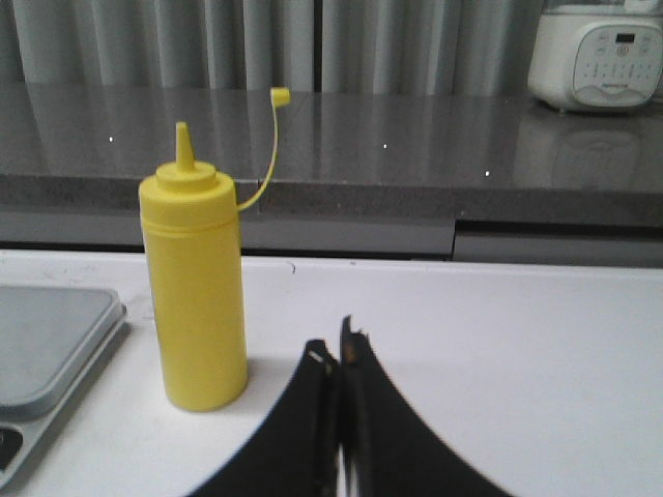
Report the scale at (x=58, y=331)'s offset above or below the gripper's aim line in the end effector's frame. 140 mm down
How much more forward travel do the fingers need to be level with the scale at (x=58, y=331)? 251 mm
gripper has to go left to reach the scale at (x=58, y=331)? Yes
